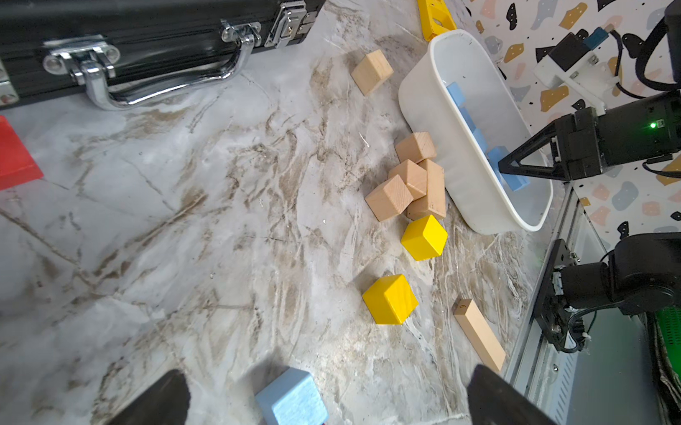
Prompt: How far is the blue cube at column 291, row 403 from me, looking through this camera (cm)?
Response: Approximately 16.4 centimeters.

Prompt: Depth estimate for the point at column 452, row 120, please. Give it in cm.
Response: Approximately 31.7 centimeters.

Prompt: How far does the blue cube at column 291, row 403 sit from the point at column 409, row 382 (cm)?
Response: Approximately 13.4 centimeters.

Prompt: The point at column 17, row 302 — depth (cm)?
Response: Approximately 13.2 centimeters.

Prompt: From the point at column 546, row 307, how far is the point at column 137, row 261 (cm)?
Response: Approximately 50.6 centimeters.

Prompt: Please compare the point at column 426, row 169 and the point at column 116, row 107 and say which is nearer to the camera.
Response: The point at column 116, row 107.

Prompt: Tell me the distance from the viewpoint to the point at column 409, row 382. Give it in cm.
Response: Approximately 25.4 centimeters.

